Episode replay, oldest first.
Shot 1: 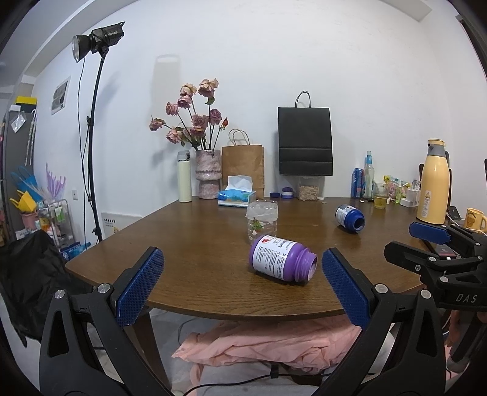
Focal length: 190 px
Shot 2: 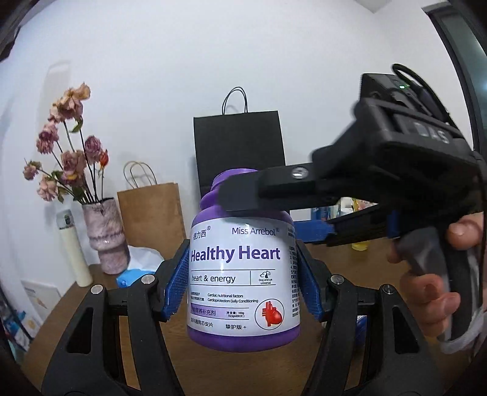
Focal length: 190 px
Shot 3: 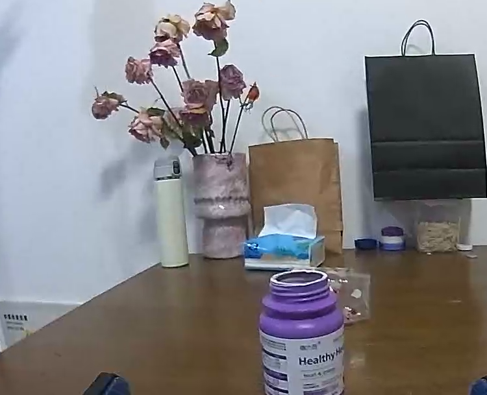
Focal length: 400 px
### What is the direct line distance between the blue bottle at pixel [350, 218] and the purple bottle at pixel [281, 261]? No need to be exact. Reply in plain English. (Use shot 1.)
Roughly 29 cm.

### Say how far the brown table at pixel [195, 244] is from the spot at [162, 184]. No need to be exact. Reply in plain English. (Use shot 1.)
Best guess: 75 cm.

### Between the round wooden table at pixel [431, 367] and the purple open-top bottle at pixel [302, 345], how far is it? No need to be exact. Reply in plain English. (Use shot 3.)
approx 15 cm

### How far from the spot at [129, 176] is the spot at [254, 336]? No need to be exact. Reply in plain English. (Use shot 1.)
116 cm or so.

